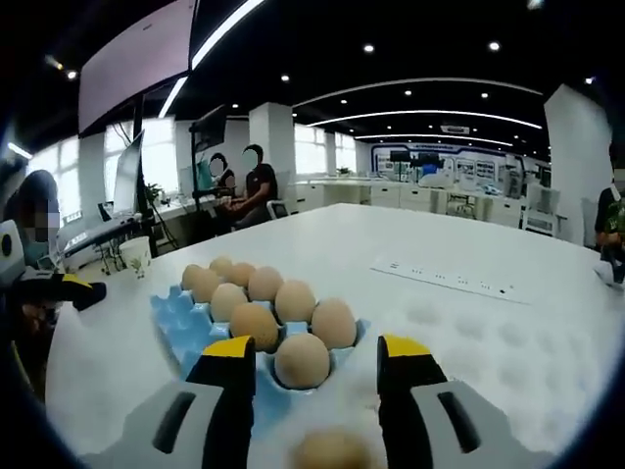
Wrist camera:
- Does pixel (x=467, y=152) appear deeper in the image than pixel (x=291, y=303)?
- yes
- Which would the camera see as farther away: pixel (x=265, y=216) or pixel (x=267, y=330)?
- pixel (x=265, y=216)
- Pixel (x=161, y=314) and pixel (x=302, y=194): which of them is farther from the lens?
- pixel (x=302, y=194)
